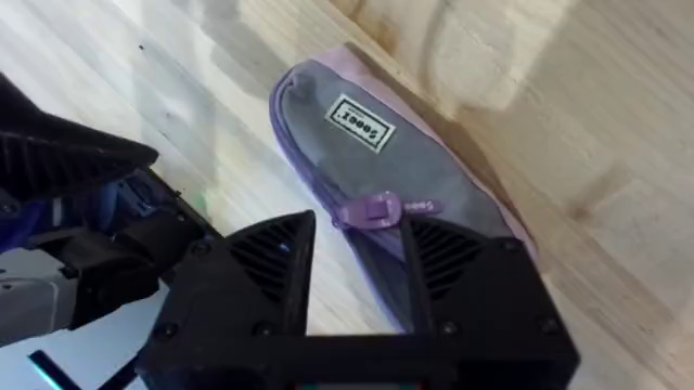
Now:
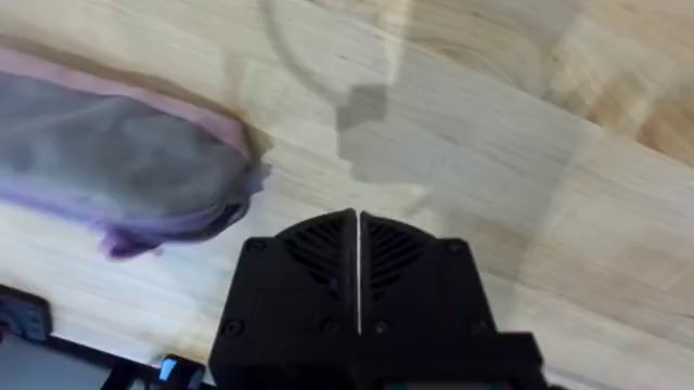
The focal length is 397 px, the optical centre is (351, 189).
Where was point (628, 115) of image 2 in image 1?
out of view
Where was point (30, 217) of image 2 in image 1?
[297, 204]
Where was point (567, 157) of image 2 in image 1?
out of view
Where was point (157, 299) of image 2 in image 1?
[354, 313]
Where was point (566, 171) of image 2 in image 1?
out of view
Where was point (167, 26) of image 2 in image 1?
[575, 123]
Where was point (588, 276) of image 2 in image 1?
out of view
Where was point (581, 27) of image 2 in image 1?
out of view
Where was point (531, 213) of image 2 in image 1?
out of view
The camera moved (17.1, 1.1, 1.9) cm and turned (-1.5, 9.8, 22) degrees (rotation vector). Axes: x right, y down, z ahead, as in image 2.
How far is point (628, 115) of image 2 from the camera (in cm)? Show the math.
Match in image 1: out of view, so can't triangulate
Depth ~ 22.7 cm
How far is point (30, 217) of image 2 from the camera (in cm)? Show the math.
Match in image 1: (297, 204)
Lens distortion: small
Corrected for the turn = (297, 204) rotated by (1.5, -9.8, -22) degrees = (235, 227)
Parallax in x = 235 - 30 = 205 px
Pixels from centre = 235 - 351 = -116 px
Depth = (focal length * move right - pixels from centre * move ahead) / parallax = (397 * 17.1 - (-116) * 1.9) / 205 = (6788.7 - (-220.4)) / 205 = 7009.1 / 205 = 34.2 cm
